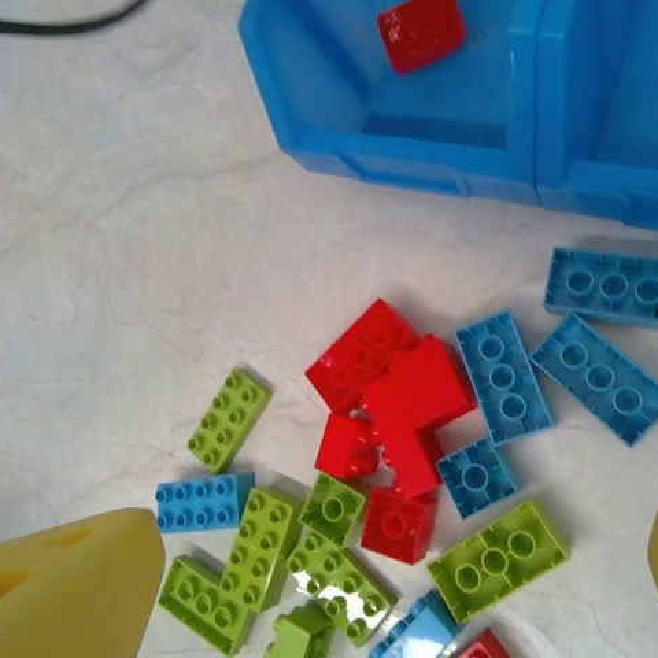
Operator: If I want a cropped picture showing the lime green lego at 518,547 without the green brick at 354,599, should I cut from the right or left side?
Robot: left
Operator: If a zoomed-in crop is centered on the green brick at 354,599 and I want it on the lime green lego at 518,547 instead, which way do I slide the crop, right or left?
Robot: right
